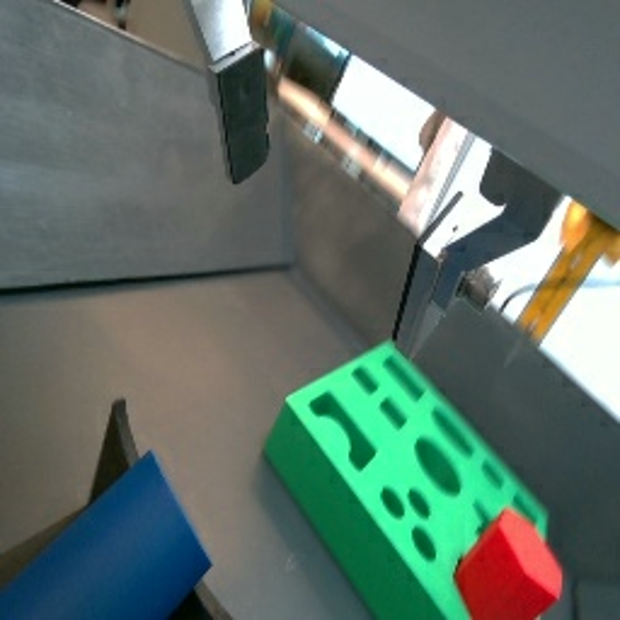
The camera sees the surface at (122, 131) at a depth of 0.40 meters.
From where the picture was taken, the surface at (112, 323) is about 0.35 meters away.
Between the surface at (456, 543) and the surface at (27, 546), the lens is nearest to the surface at (27, 546).
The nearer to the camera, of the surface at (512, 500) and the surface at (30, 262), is the surface at (30, 262).
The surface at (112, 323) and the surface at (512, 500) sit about 0.43 meters from each other.
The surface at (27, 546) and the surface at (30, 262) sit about 0.19 meters from each other.
